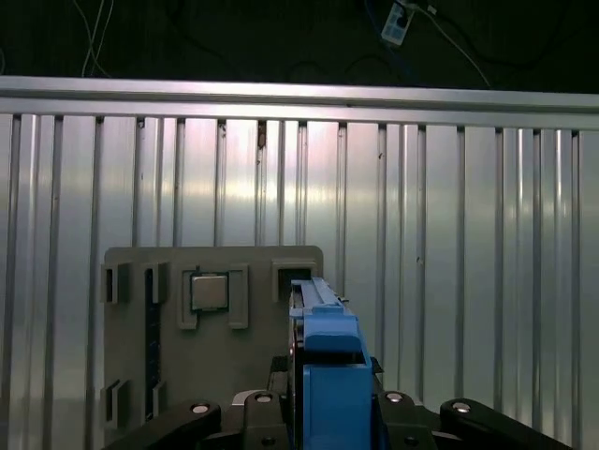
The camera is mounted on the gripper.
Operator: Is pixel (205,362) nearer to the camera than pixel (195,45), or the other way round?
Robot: Pixel (205,362), I think.
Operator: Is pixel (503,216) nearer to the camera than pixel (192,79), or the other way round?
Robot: Pixel (503,216), I think.
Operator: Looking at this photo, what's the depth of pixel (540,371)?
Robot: It's about 365 mm away.
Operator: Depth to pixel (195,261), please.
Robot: Close to 350 mm.
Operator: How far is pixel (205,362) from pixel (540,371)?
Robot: ~330 mm
